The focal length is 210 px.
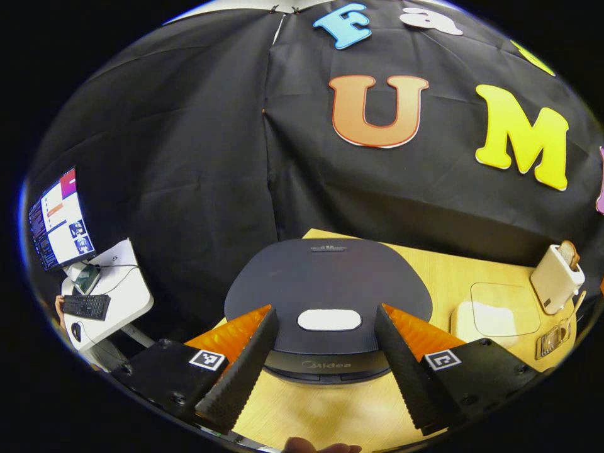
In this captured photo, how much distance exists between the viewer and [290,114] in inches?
24.87

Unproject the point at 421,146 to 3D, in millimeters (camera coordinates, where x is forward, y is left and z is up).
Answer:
(438, -319, 257)

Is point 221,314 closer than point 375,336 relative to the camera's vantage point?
No

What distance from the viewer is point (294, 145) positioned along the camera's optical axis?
676 millimetres

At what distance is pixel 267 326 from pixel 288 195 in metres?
0.71

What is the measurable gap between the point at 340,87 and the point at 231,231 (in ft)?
2.44

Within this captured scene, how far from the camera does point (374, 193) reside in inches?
22.26

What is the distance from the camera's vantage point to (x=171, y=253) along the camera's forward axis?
2.284 feet

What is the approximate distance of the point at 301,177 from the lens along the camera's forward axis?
0.73 metres

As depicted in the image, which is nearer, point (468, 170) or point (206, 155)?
point (468, 170)

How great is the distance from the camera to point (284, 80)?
1.928 ft

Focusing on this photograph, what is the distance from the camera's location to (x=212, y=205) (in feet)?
2.37

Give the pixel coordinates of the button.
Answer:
[328, 319]

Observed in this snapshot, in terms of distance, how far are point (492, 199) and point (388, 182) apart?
31.8cm

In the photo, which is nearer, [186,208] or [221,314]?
[186,208]

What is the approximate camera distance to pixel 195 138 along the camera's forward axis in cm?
59.4

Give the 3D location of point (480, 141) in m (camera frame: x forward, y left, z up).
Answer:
(0.315, -0.452, 0.261)

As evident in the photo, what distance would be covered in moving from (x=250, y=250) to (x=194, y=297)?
399 mm
